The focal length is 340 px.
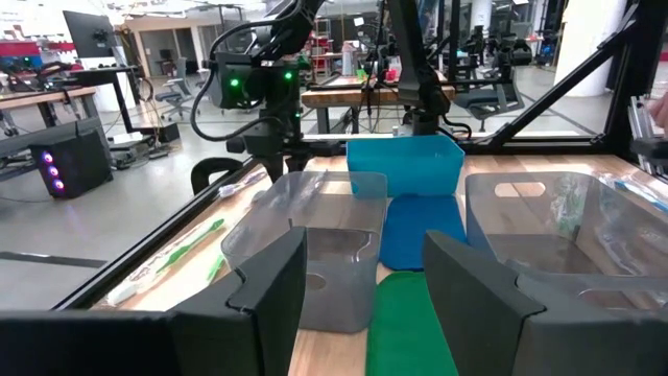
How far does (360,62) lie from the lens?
2.327m

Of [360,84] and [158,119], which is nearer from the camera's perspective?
[360,84]

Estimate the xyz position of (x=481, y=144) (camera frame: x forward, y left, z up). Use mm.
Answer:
(716, -308, 100)

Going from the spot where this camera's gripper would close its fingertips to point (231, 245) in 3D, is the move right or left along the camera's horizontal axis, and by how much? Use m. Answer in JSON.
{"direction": "left", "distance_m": 0.107}

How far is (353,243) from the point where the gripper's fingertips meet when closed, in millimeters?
332

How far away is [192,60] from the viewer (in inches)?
178.05

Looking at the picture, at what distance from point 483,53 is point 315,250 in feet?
6.601

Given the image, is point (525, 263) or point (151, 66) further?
point (151, 66)

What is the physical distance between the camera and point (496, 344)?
0.068m

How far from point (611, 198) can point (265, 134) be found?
429 mm

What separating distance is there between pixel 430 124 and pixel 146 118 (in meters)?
4.374

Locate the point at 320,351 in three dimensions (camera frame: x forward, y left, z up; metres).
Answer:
(0.288, 0.013, -0.136)

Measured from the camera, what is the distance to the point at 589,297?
249 mm

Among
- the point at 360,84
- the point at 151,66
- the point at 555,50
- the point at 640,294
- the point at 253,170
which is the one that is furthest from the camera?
the point at 151,66

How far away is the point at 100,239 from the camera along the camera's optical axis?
2250mm

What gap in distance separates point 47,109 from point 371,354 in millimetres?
4016

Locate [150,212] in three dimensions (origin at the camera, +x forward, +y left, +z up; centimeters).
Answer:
(256.7, 141.8, -15.8)

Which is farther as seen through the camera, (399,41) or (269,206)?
(399,41)

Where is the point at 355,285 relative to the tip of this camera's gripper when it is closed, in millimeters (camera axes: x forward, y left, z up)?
(170, -5, -58)

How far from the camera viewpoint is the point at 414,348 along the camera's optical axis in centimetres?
28.2

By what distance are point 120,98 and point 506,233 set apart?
4.116 meters

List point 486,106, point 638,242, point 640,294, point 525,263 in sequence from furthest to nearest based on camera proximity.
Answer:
point 486,106 > point 525,263 > point 638,242 > point 640,294

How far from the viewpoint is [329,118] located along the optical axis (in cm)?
185.6

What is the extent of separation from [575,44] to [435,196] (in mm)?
4524

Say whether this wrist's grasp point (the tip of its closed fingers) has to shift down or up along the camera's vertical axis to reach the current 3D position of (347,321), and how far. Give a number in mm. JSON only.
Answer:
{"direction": "down", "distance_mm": 94}

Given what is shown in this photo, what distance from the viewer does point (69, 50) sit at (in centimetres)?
317.7

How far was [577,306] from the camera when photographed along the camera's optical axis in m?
0.061
